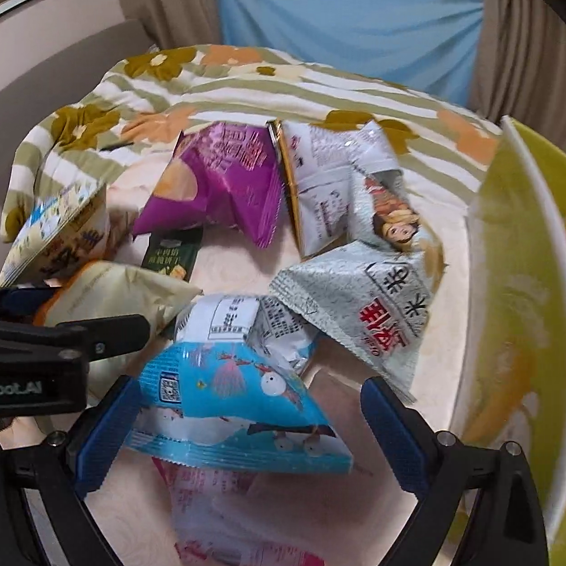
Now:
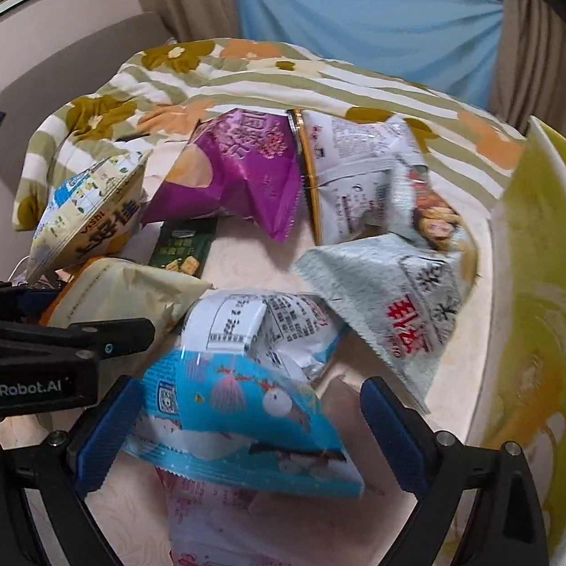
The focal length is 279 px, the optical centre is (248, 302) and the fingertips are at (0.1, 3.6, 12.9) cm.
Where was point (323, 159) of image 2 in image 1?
[302, 167]
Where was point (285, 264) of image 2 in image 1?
[269, 268]
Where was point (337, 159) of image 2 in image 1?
[315, 167]
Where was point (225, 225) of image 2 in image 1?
[211, 233]
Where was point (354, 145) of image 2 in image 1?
[331, 153]
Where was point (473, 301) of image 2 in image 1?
[447, 293]
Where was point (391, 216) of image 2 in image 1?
[354, 225]
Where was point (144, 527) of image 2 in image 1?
[148, 525]
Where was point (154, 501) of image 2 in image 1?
[157, 498]
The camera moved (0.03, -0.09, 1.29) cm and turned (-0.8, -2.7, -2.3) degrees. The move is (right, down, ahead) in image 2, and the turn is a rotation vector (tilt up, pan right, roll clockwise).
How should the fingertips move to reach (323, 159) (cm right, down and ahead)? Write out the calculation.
Same point in image 1: (302, 167)
Lens distortion: too large to triangulate
Depth by eye ≈ 16.2 cm
Right of the camera ≈ 5.0 cm
Down from the camera ≈ -9.5 cm
From the fingertips = (right, down, depth) − fingertips = (5.0, -9.5, 16.2) − (0.1, 3.6, 12.9) = (4.9, -13.1, 3.3) cm
Is that point where the fingertips would close? no
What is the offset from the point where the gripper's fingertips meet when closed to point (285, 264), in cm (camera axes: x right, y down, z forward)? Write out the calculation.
Same point in image 1: (269, 268)
Lens distortion: small
Corrected for the turn = (269, 268) rotated by (0.8, 2.7, 2.3) degrees = (284, 265)
Disparity in x = 284 − 285 = -1 px, too small to triangulate
Depth by eye ≈ 19.8 cm
Right of the camera = (x − centre x) × depth / focal length = (285 − 248) × 19.8 / 279 = 2.6 cm
Down from the camera = (y − centre y) × depth / focal length = (264 − 302) × 19.8 / 279 = -2.7 cm
From the fingertips = (right, down, depth) − fingertips = (2.6, -2.7, 19.8) − (0.1, 3.6, 12.9) = (2.5, -6.3, 6.9) cm
Is that point where the fingertips would close? no
